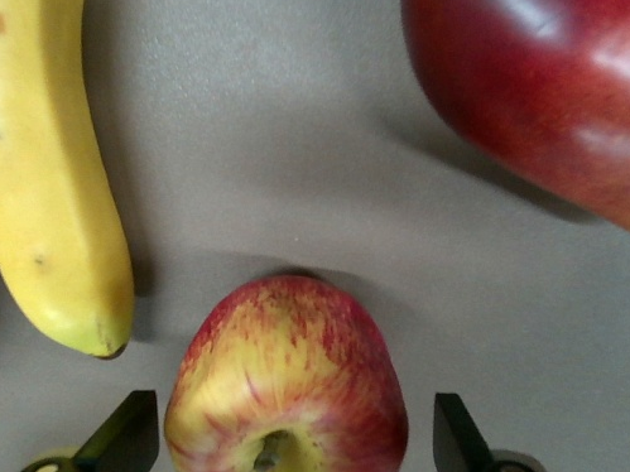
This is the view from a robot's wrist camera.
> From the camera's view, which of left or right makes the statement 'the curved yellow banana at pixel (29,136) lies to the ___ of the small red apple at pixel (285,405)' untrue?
Right.
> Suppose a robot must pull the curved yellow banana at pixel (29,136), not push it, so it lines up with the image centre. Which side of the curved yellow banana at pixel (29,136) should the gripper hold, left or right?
Right.
